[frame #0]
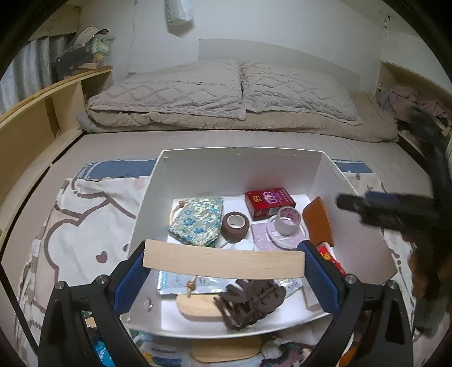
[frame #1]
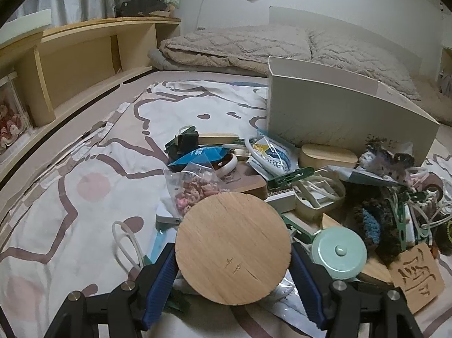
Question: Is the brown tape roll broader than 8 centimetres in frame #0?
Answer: no

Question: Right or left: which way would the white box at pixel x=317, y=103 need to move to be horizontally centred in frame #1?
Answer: left

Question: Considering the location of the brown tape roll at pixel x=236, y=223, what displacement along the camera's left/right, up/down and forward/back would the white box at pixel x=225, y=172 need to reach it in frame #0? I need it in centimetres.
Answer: right: 1.8 centimetres, down: 8.7 centimetres and back: 3.4 centimetres

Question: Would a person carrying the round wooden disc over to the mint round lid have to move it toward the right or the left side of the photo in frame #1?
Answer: right

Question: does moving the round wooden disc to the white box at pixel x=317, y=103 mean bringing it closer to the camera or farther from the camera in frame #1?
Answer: farther

